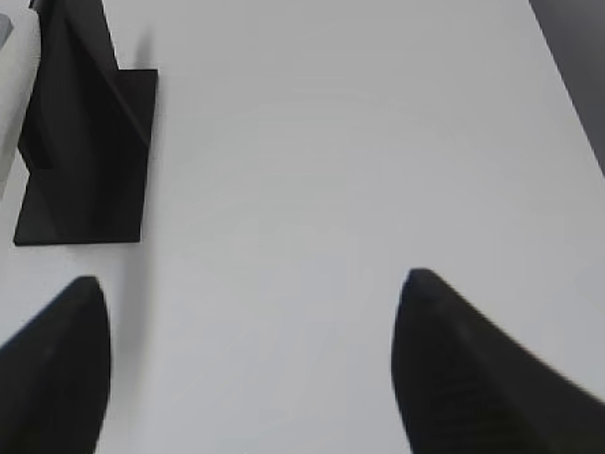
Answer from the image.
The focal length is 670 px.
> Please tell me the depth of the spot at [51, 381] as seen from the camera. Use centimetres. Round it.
9 centimetres
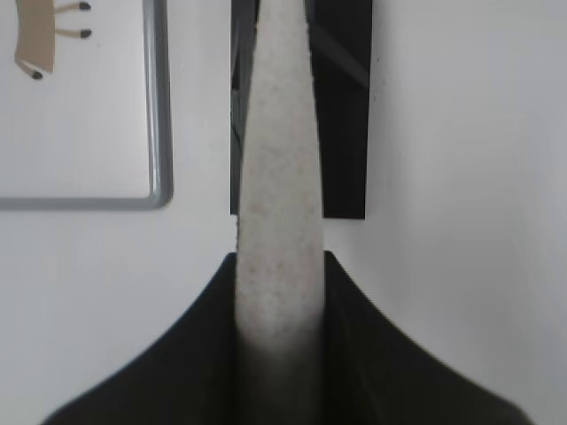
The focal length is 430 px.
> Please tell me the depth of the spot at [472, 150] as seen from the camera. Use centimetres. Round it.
25 centimetres
